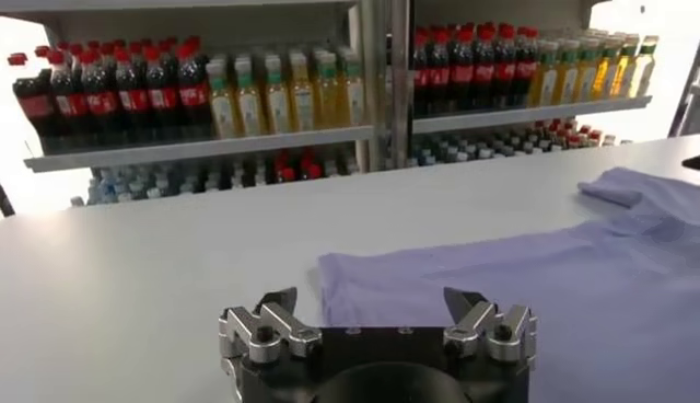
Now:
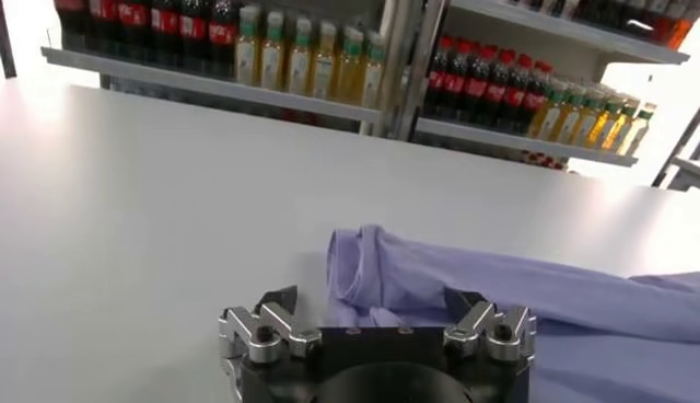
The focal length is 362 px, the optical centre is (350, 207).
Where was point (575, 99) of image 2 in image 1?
[570, 55]
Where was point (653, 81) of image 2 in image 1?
[646, 12]
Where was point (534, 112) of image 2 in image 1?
[529, 80]
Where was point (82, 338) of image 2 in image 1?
out of view
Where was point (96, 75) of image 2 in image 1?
[85, 170]
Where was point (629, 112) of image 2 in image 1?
[630, 51]
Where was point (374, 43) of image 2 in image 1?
[348, 59]
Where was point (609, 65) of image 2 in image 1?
[594, 7]
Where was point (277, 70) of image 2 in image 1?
[258, 115]
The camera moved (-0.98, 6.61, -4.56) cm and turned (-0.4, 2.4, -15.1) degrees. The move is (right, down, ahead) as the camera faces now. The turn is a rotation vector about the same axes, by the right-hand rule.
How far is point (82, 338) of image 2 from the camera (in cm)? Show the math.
In image 1: out of view, so can't triangulate
Estimated depth ≈ 18.1 cm
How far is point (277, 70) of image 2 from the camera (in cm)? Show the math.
In image 1: (258, 115)
Lens distortion: small
Without the rotation = (258, 115) rotated by (0.4, -2.4, 15.1) degrees = (270, 88)
Parallax in y = 88 − 70 = 18 px
Pixels from centre = 88 − 207 = -119 px
Depth = (focal length × move down − pixels from centre × move ahead) ÷ parallax = (362 × 6.61 − (-119) × (-4.56)) ÷ 18 = (2392.82 − 542.64) ÷ 18 = 1850.18 ÷ 18 = 102.8 cm
